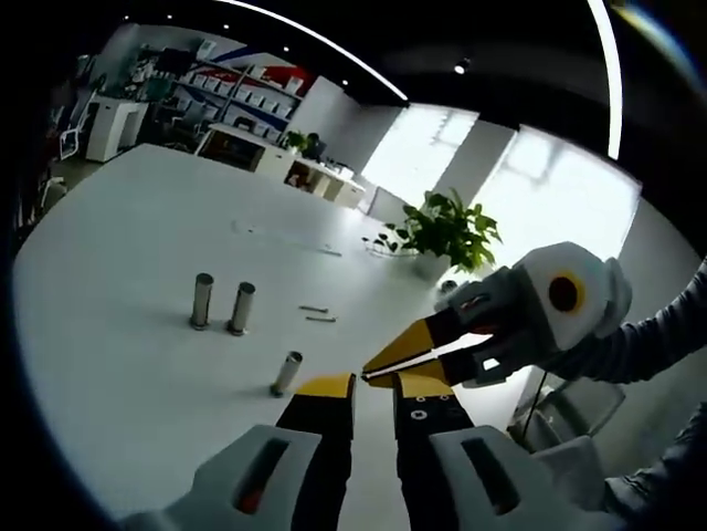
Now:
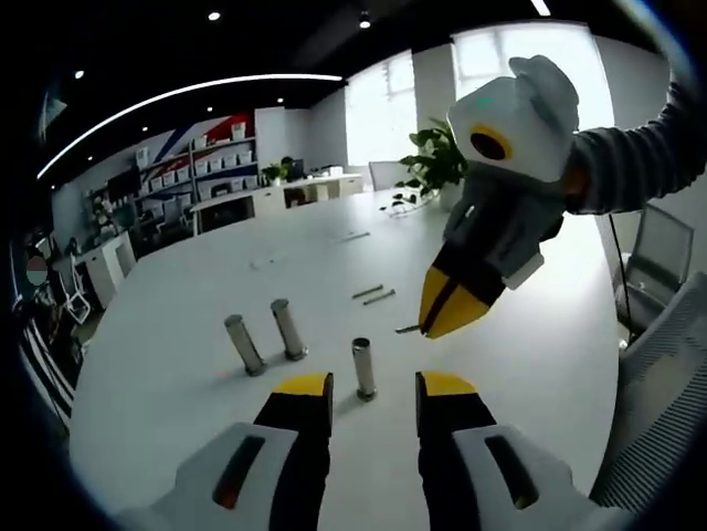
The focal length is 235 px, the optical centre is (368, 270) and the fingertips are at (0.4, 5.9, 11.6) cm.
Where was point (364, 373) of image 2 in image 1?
[285, 378]
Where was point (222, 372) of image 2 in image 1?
[169, 312]
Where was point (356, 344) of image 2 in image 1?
[293, 356]
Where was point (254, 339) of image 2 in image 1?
[210, 300]
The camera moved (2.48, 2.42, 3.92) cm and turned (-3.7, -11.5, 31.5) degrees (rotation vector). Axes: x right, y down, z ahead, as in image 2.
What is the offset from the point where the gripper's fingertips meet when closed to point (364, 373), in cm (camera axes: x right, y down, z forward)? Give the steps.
Same point in image 1: (285, 378)
Lens distortion: large, but it has little effect on this depth
Corrected for the turn = (285, 378) rotated by (3.7, 11.5, -31.5) degrees = (394, 372)
Disparity in x = 394 - 364 = 30 px
Pixels from centre = 394 - 368 = 26 px
Depth = (focal length * move right - pixels from centre * move ahead) / disparity = (235 * 2.48 - 26 * 3.92) / 30 = (582.8 - 101.92) / 30 = 480.88 / 30 = 16.0 cm
Right of the camera: about -0.3 cm
Down from the camera: about 7.6 cm
From the fingertips = (right, down, depth) - fingertips = (-0.3, 7.6, 16.0) - (0.4, 5.9, 11.6) = (-0.7, 1.7, 4.4) cm
Between the fingers? no
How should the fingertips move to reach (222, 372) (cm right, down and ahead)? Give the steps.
Same point in image 1: (169, 312)
Lens distortion: too large to triangulate
Depth: about 19.8 cm
Right of the camera: about -15.6 cm
Down from the camera: about 10.9 cm
From the fingertips = (right, down, depth) - fingertips = (-15.6, 10.9, 19.8) - (0.4, 5.9, 11.6) = (-16.0, 5.0, 8.2) cm
Between the fingers? no
